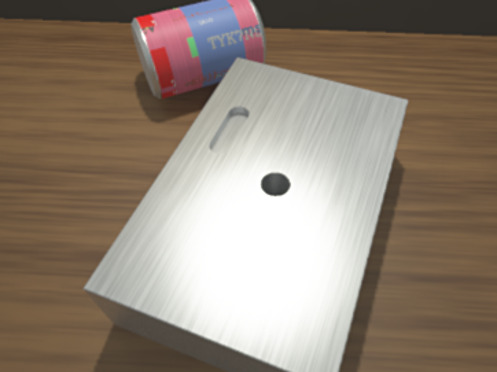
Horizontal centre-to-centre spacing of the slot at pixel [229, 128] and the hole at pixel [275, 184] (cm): 5.9
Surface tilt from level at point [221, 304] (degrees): 0
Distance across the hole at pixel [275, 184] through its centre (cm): 2.0
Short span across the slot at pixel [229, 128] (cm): 1.6
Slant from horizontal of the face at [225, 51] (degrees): 69
